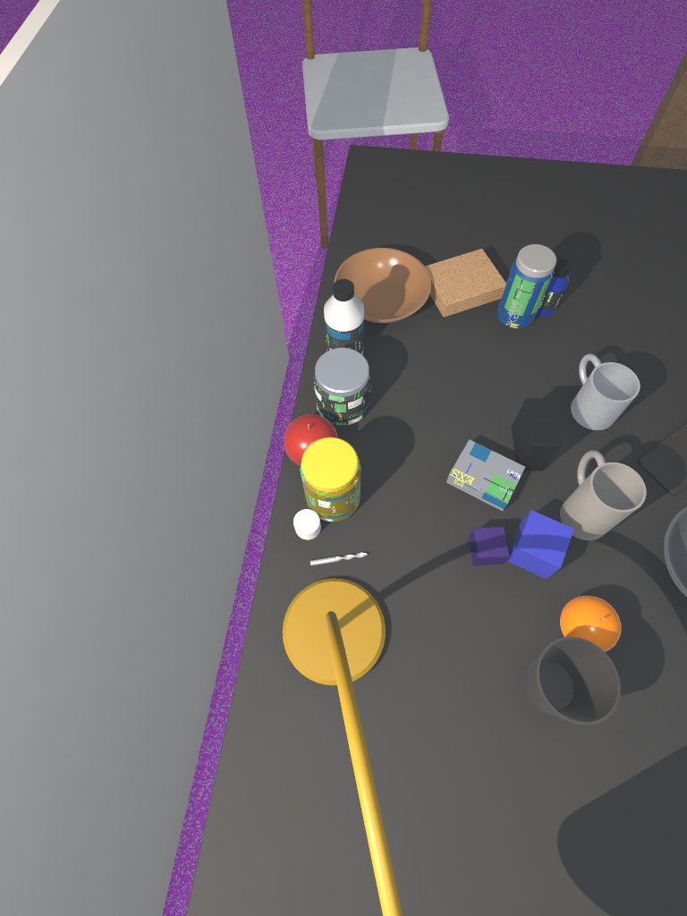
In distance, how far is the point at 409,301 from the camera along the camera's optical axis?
942 mm

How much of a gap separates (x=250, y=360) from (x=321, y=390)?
65.5 cm

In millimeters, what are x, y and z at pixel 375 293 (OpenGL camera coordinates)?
(55, 286, -955)

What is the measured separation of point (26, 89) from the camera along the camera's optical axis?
506mm

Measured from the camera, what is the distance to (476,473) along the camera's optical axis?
773 mm

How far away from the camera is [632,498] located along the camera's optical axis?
0.696m

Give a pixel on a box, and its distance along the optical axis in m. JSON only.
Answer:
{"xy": [486, 475], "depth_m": 0.771}

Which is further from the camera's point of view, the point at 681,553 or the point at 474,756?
the point at 681,553

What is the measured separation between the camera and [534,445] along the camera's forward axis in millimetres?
732

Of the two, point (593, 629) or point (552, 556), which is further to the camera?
point (552, 556)

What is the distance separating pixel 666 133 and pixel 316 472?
1879mm

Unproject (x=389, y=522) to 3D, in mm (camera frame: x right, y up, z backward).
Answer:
(65, -91, -773)

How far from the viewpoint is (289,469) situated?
81.3cm

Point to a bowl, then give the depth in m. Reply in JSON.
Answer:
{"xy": [386, 283], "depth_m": 0.965}

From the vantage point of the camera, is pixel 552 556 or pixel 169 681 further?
pixel 169 681

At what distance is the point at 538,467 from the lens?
793mm

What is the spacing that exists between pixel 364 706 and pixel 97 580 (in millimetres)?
393

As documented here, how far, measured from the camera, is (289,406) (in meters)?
1.780

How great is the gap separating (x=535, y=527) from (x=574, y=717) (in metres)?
0.222
